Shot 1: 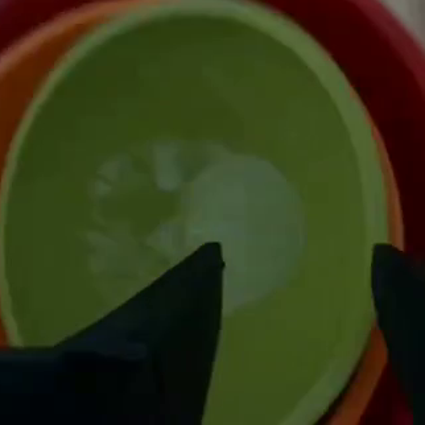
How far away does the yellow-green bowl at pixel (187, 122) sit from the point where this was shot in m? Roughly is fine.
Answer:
0.23
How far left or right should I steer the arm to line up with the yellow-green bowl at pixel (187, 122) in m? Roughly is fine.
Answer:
left: 0.06
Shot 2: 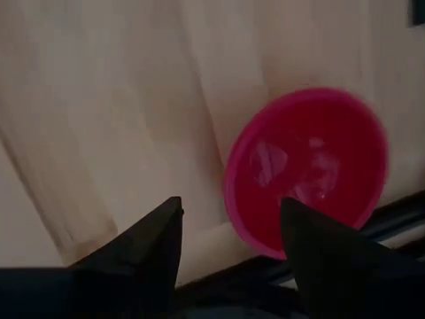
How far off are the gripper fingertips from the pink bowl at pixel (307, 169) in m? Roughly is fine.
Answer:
0.15
